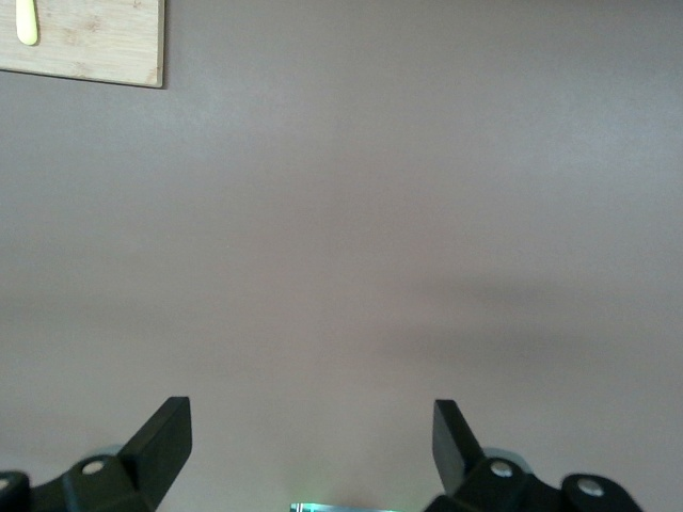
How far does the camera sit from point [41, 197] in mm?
about 570 mm
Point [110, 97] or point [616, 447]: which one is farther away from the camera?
point [616, 447]
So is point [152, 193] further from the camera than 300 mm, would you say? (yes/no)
yes
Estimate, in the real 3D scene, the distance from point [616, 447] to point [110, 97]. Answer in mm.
about 910 mm
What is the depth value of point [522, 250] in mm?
about 583 mm
